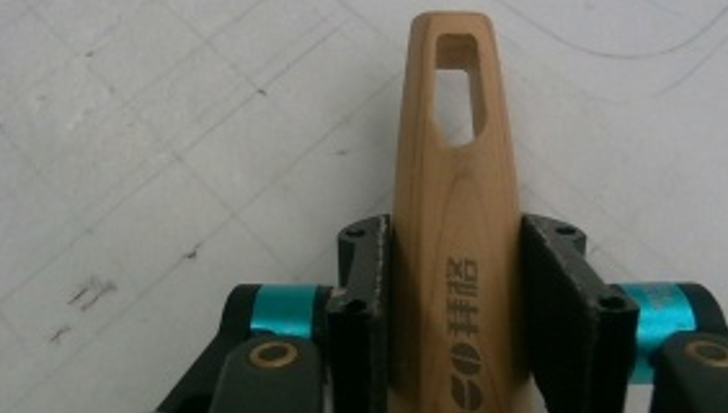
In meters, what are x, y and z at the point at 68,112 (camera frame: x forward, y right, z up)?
(0.133, -0.067, 0.021)

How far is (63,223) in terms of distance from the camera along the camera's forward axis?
0.122 metres

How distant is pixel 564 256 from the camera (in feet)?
0.245

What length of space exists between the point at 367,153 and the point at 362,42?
2.9 cm

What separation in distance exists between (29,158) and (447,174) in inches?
3.81

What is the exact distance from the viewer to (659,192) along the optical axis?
117 mm

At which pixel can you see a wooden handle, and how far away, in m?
(458, 254), 0.080 m

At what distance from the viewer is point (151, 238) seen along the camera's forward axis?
119 mm

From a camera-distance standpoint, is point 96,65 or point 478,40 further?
point 96,65

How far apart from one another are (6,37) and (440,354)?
0.132 metres

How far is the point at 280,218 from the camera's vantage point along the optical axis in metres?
0.119

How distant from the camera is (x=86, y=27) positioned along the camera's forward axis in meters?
0.142

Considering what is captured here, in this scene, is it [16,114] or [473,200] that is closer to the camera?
[473,200]

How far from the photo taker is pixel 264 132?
0.127 meters

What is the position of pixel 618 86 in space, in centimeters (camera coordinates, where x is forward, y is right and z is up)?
(12.7, 5.8, 2.7)

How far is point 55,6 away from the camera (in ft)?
0.474

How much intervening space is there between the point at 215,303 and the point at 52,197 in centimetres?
4.4

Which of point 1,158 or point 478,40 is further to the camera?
point 1,158
